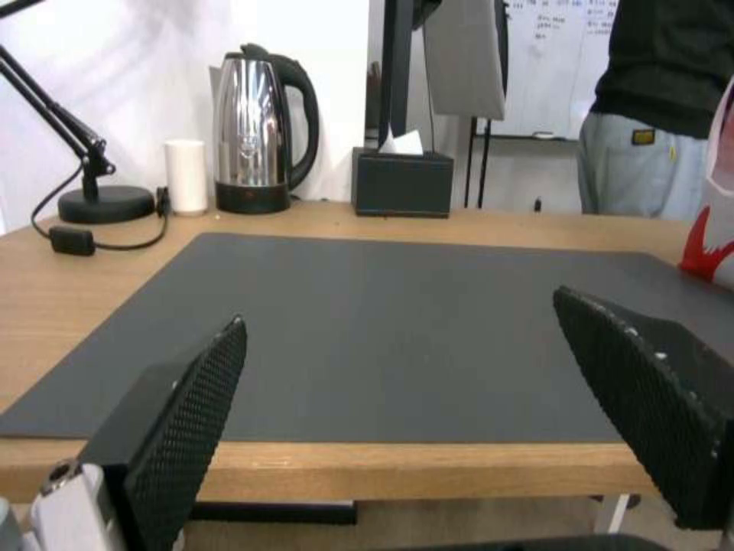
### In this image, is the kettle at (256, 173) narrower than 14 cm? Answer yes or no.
no

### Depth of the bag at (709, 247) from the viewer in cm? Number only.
53.7

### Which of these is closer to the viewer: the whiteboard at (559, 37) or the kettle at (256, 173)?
kettle

